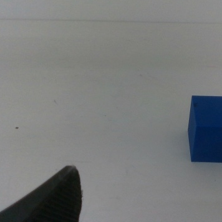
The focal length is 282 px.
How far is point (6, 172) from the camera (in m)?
0.29
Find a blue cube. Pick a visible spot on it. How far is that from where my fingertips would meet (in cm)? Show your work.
Where the fingertips would meet: pixel (168, 184), depth ≈ 11.9 cm
Blue cube: pixel (216, 128), depth ≈ 27.2 cm
Forward = object depth - fingertip depth = 27.2 - 11.9 = 15.3 cm
Right of the fingertips ≈ 5.5 cm
Down from the fingertips ≈ -1.3 cm
Total distance = √(forward² + right² + down²) = √(15.3² + 5.5² + (-1.3)²) = 16.3 cm
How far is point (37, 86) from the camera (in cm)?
40.8
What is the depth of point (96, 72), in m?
0.44
